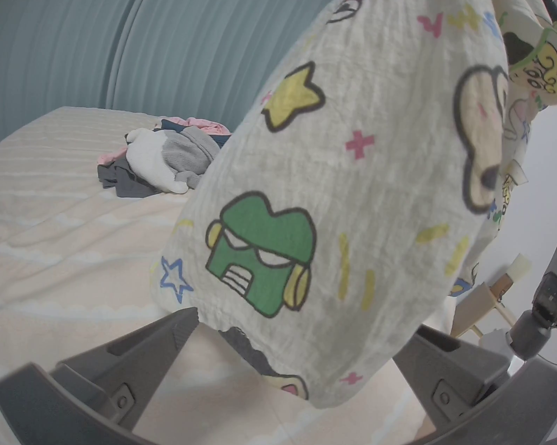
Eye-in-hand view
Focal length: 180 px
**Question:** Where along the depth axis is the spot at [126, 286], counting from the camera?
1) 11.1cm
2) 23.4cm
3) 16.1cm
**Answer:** 3

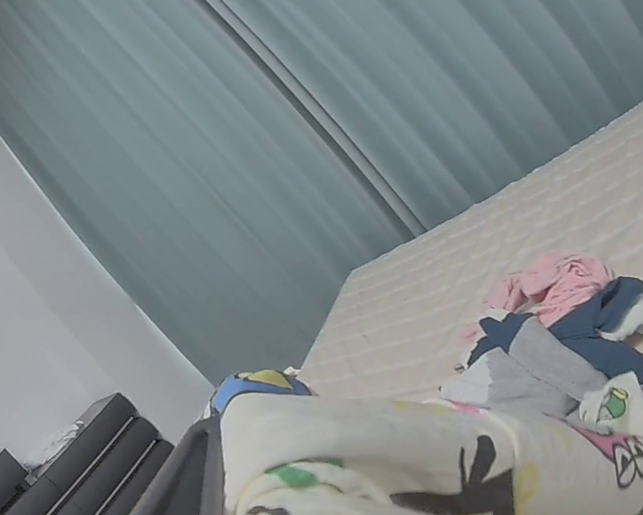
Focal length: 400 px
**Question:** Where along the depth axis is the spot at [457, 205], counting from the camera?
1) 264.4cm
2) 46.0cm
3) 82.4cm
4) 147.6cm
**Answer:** 4

